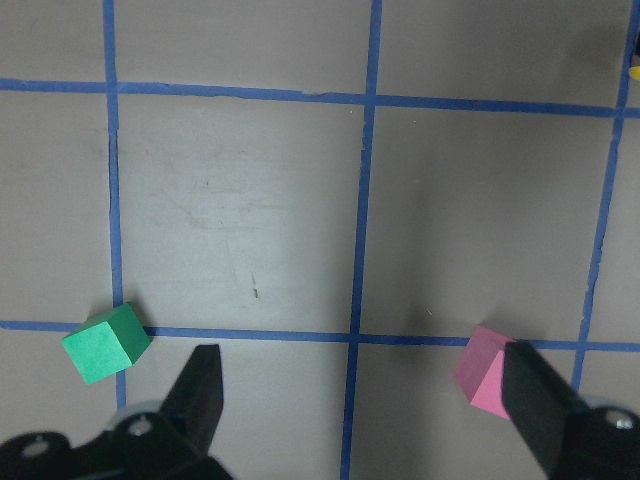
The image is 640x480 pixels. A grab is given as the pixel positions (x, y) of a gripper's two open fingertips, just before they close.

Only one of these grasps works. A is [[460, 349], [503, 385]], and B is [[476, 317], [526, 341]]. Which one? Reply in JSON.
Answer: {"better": "A", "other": "slips"}

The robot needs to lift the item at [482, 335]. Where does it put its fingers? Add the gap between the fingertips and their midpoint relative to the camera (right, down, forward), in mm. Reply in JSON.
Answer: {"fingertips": [[455, 357], [505, 380]], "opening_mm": 57, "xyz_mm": [148, 127, 455]}

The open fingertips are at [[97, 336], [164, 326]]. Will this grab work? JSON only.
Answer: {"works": false, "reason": "finger_hits_object"}

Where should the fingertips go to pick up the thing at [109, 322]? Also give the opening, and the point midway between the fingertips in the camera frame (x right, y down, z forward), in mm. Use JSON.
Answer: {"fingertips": [[96, 299], [125, 377]], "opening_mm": 84, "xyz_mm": [-213, 98, 458]}

